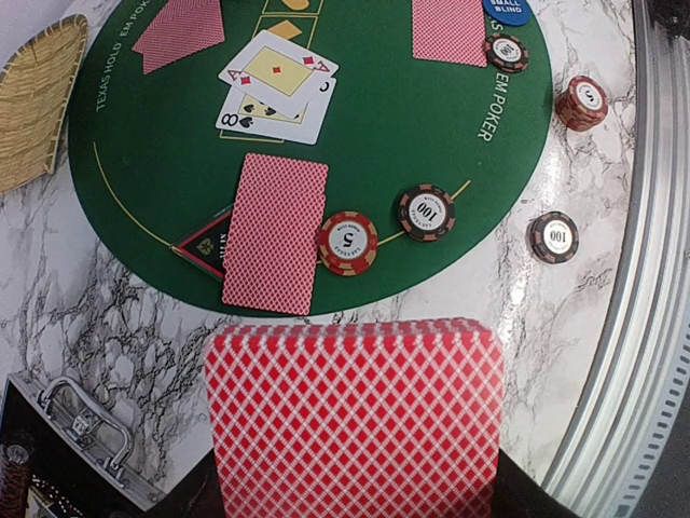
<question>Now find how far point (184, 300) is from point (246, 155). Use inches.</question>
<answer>roughly 4.8 in</answer>
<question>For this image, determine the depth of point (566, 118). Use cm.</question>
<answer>25.3 cm or so.</answer>
